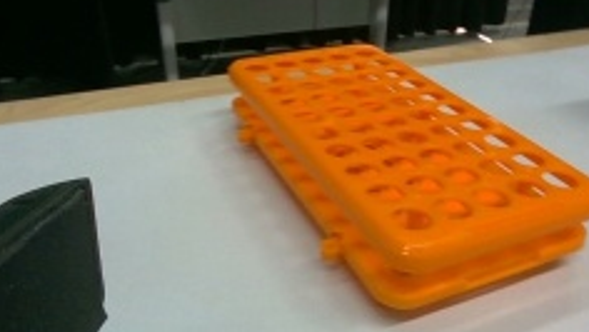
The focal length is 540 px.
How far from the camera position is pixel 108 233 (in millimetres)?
309

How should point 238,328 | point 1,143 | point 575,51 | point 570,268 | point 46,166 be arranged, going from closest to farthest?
point 238,328 < point 570,268 < point 46,166 < point 1,143 < point 575,51

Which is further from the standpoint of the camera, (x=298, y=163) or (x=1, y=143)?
(x=1, y=143)

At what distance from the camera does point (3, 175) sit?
0.359 m

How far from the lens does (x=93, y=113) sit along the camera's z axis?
1.447 ft

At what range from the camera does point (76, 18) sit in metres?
1.632

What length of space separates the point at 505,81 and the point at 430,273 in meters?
0.328

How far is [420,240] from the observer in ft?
0.739

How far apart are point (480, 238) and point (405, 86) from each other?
0.164m

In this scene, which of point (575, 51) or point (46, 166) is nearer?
point (46, 166)

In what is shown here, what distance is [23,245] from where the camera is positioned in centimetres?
7.0

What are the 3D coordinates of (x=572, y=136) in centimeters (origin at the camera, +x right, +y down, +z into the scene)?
(21.7, -2.3, 41.4)

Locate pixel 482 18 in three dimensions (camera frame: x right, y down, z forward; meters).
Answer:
(0.924, -0.719, 2.633)

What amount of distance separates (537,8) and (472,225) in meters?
1.566

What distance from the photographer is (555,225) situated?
24.9 centimetres

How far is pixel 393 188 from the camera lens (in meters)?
0.263

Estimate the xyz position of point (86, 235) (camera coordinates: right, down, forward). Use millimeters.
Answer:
(-31, 11, 83)

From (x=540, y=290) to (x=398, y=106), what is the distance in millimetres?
140

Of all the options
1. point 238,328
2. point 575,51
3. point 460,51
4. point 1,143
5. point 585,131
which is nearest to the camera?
point 238,328

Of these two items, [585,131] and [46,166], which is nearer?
[46,166]

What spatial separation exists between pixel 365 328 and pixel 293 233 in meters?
0.079

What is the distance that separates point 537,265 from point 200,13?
1639mm

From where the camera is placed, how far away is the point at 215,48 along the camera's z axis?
2.265 metres
